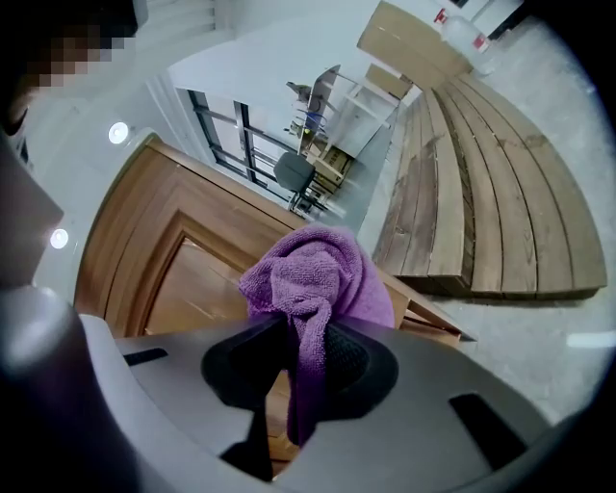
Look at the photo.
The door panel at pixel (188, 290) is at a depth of 0.099 m.
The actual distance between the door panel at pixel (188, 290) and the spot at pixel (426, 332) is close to 0.469 m.
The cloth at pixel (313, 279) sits 0.091 m from the camera.
